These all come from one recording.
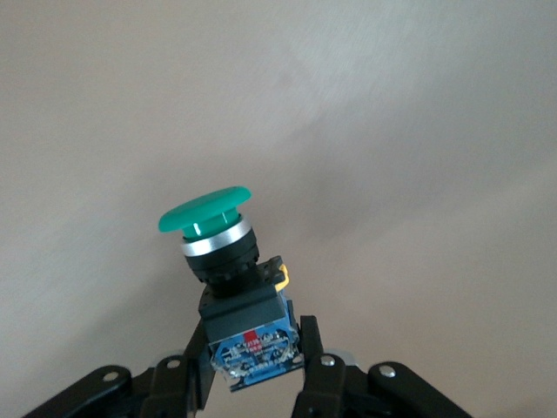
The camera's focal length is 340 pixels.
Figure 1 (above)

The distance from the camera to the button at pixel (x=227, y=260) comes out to 13.0 cm.
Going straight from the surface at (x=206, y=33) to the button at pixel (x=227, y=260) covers 15.6 cm.
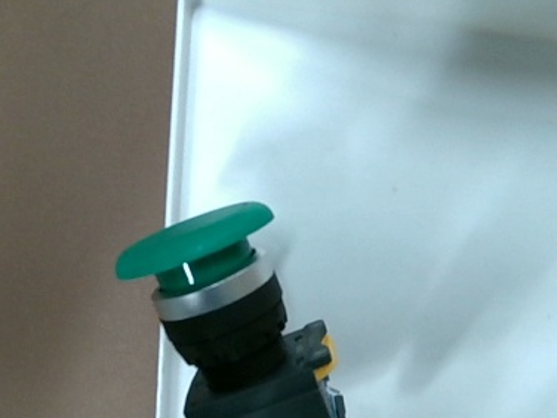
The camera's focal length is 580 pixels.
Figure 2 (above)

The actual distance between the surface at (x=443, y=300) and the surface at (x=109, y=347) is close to 16.2 cm.
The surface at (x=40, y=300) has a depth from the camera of 28.3 cm.
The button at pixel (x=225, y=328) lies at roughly 12.8 cm from the camera.
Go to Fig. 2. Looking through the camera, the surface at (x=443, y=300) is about 24.1 cm away.
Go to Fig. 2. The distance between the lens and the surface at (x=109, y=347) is 28.4 cm.
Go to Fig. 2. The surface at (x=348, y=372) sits 24.9 cm from the camera.
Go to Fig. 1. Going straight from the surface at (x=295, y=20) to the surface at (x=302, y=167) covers 9.3 cm.
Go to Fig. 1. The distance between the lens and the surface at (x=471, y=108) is 22.9 cm.
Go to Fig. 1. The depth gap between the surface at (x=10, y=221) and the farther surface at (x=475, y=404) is 5.1 cm.
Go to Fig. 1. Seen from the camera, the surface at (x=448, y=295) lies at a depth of 25.7 cm.
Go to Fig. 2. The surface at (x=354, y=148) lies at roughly 23.7 cm from the camera.
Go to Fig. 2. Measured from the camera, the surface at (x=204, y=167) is 24.2 cm away.
